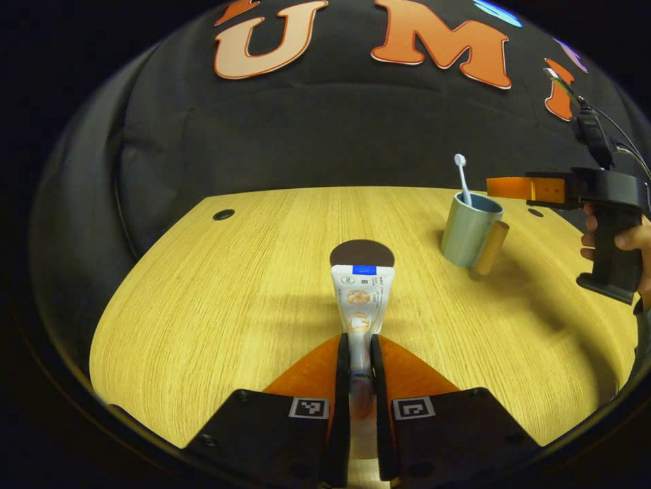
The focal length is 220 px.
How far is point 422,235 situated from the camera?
42.5 centimetres

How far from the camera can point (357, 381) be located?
0.09m

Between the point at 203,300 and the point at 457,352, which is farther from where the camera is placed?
the point at 203,300

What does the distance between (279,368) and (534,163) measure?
2.464 feet

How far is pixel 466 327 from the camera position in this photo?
0.23 meters

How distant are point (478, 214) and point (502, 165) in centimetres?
38.4

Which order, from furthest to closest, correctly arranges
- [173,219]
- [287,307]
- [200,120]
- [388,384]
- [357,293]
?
1. [173,219]
2. [200,120]
3. [287,307]
4. [357,293]
5. [388,384]

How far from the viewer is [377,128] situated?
0.46 metres

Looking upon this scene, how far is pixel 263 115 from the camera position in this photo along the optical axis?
44.7 cm

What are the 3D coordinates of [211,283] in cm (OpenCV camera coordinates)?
(-20.6, 7.7, 35.0)

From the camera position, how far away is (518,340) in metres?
0.18

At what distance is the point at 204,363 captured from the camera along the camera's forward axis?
0.22 metres

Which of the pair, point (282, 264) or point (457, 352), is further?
point (282, 264)

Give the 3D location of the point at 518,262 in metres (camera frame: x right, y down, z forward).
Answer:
(0.385, 0.039, 0.315)

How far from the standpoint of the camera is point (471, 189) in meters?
0.53

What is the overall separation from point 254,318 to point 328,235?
24.1 cm

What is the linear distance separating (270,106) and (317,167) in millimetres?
231

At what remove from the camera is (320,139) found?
0.49 metres

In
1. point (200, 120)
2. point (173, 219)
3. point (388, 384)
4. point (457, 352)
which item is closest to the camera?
point (388, 384)

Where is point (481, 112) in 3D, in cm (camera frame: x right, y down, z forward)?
(38.6, -40.5, 36.5)

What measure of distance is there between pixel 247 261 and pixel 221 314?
0.14 m

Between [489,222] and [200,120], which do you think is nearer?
[489,222]

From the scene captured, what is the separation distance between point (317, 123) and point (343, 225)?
0.29 meters
